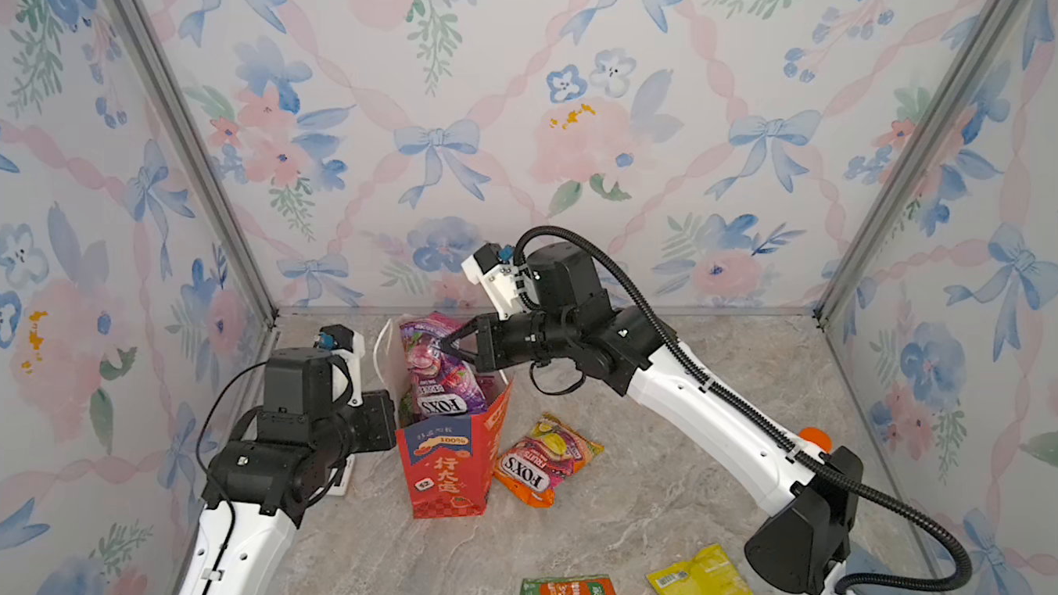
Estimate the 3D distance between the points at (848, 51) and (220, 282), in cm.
112.1
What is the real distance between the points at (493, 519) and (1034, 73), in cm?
98.1
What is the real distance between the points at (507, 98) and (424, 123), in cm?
13.9
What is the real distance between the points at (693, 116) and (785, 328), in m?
0.49
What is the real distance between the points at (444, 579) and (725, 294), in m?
0.82
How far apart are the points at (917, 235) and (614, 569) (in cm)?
76.5
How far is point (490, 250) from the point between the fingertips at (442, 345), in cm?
13.9
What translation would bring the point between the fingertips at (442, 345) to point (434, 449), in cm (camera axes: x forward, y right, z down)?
5.1, -1.8, 14.0
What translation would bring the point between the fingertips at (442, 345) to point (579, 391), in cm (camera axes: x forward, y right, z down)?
-5.1, 16.8, 5.7
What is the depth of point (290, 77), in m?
0.90
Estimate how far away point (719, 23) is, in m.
0.85
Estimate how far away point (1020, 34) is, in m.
0.80
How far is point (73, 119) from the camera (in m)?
0.78
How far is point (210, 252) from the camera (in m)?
1.07
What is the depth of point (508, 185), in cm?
104.7
